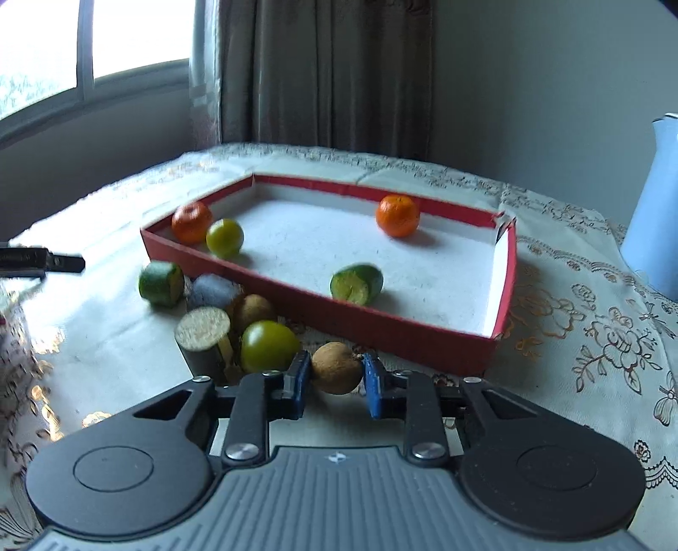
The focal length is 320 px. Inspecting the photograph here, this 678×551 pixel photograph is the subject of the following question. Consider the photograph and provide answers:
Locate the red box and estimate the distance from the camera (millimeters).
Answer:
(381, 331), 178 millimeters

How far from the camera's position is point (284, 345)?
15.9 centimetres

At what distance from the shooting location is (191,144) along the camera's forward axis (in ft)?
2.779

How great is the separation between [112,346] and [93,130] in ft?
2.995

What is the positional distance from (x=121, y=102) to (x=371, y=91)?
855mm

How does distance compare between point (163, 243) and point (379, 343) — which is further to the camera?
point (163, 243)

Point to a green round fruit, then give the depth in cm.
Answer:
(225, 237), 26.0 cm

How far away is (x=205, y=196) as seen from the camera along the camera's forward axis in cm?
33.0

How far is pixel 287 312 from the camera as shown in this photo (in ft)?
0.681

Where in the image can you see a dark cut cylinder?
[204,339]

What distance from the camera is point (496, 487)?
0.042 m

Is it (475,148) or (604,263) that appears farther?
(475,148)

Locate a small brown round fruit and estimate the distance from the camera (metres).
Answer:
(336,368), 0.123 metres

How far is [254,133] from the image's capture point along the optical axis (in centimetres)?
80.4

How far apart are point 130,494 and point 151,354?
0.554 ft

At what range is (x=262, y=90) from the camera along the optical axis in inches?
28.44

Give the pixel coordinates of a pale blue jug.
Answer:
[654,237]

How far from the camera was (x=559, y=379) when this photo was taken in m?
0.165

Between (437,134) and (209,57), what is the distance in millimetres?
909

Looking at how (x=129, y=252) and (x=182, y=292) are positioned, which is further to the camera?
(x=129, y=252)

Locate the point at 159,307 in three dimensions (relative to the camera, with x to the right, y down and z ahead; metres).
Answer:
(-0.140, 0.019, 0.223)

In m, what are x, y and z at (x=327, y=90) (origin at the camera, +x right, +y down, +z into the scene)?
(-0.027, -0.594, 0.851)
